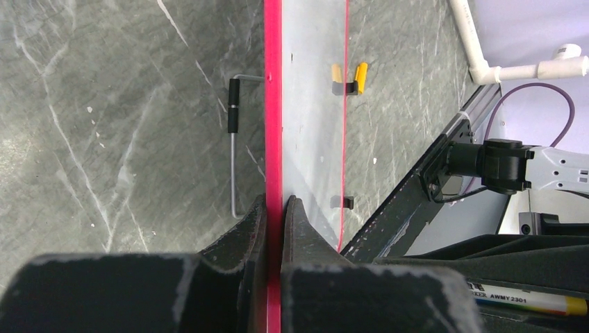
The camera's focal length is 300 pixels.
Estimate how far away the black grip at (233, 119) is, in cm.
31.2
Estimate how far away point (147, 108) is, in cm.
26.3
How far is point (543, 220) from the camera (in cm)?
16.8
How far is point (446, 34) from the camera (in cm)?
55.6
